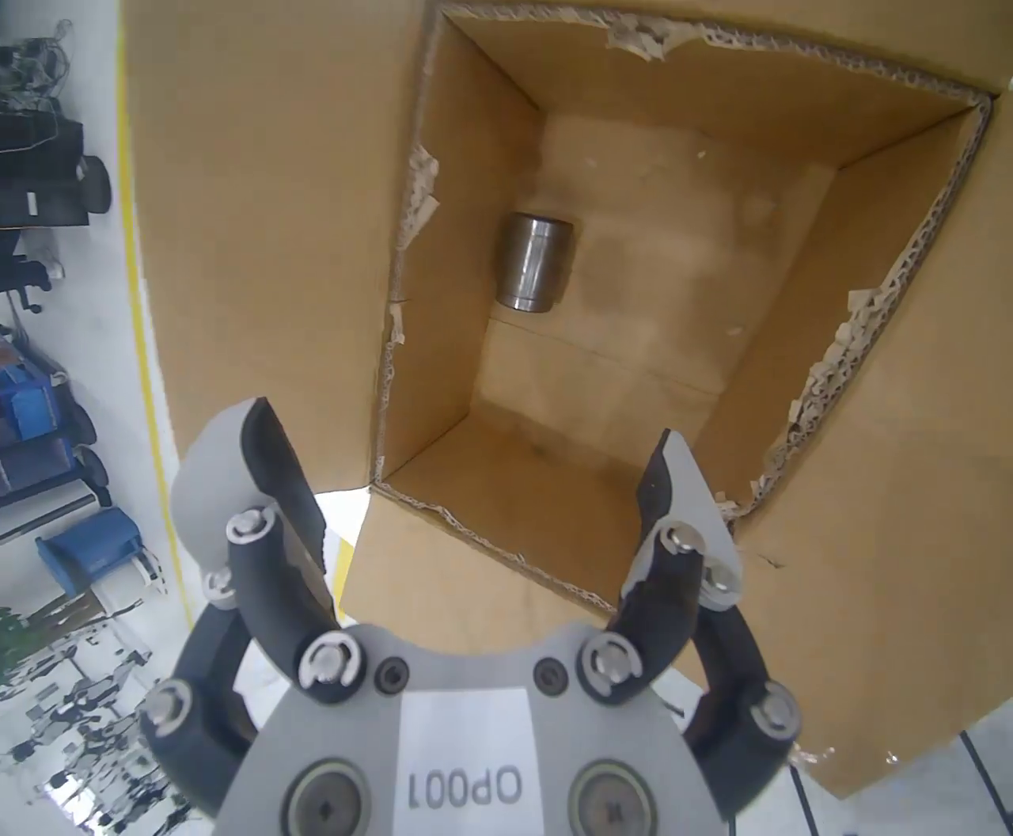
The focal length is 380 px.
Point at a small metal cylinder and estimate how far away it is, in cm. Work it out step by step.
Location: (534, 263)
Edges: (524, 312), (543, 216)
Apparent size = sqrt((543 - 524)^2 + (312 - 216)^2) = 98 px
Actual size: about 7.1 cm
Distance from the camera = focal length * actual size / apparent size = 380 * 7.1 / 98 = 27.5 cm
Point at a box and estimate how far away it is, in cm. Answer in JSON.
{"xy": [261, 198], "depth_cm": 16.7}
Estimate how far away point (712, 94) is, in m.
0.18
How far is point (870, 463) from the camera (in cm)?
14.5
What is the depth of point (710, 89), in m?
0.18
